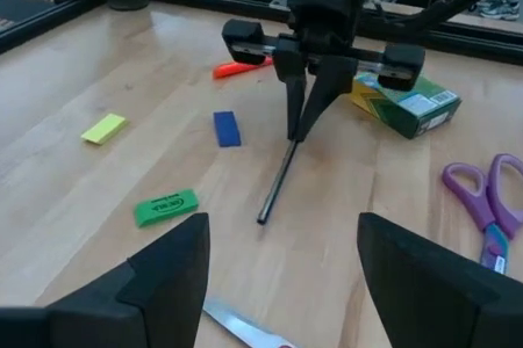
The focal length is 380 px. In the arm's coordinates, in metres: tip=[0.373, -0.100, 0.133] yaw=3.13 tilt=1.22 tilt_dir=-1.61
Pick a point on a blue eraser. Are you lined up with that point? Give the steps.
Blue eraser: at (227, 127)
Where the gripper would land, going straight down: below the picture
Error right in the picture ≈ -0.027 m
Error up in the picture ≈ 0.241 m
Picture right, in the arm's axes = (cos(yaw), sin(yaw)) = (cos(3.13), sin(3.13)) = (-1.000, 0.012)
Picture up, in the arm's axes = (-sin(yaw), cos(yaw)) = (-0.012, -1.000)
Move = error right · picture right + error up · picture up = -0.027 · (-1.000, 0.012) + 0.241 · (-0.012, -1.000) = (0.024, -0.241) m
Target = tip + move = (0.373, -0.100) + (0.024, -0.241) = (0.397, -0.341) m
Distance to move = √(0.024² + (-0.241)²) = 0.242 m
Lined up (within 0.02 m)? 0.242 ≥ 0.02, so no
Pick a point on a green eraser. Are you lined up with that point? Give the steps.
Green eraser: at (159, 209)
Where the gripper would land, going straight down: below the picture
Error right in the picture ≈ -0.073 m
Error up in the picture ≈ 0.129 m
Picture right, in the arm's axes = (cos(yaw), sin(yaw)) = (cos(3.13), sin(3.13)) = (-1.000, 0.012)
Picture up, in the arm's axes = (-sin(yaw), cos(yaw)) = (-0.012, -1.000)
Move = error right · picture right + error up · picture up = -0.073 · (-1.000, 0.012) + 0.129 · (-0.012, -1.000) = (0.071, -0.130) m
Target = tip + move = (0.373, -0.100) + (0.071, -0.130) = (0.444, -0.230) m
Distance to move = √(0.071² + (-0.130)²) = 0.148 m
Lined up (within 0.02 m)? 0.148 ≥ 0.02, so no
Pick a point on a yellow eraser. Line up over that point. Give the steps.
Yellow eraser: at (110, 125)
Where the gripper would land, going straight down: below the picture
Error right in the picture ≈ -0.141 m
Error up in the picture ≈ 0.235 m
Picture right, in the arm's axes = (cos(yaw), sin(yaw)) = (cos(3.13), sin(3.13)) = (-1.000, 0.012)
Picture up, in the arm's axes = (-sin(yaw), cos(yaw)) = (-0.012, -1.000)
Move = error right · picture right + error up · picture up = -0.141 · (-1.000, 0.012) + 0.235 · (-0.012, -1.000) = (0.138, -0.237) m
Target = tip + move = (0.373, -0.100) + (0.138, -0.237) = (0.511, -0.337) m
Distance to move = √(0.138² + (-0.237)²) = 0.274 m
Lined up before moving (within 0.02 m)? 0.274 ≥ 0.02, so no
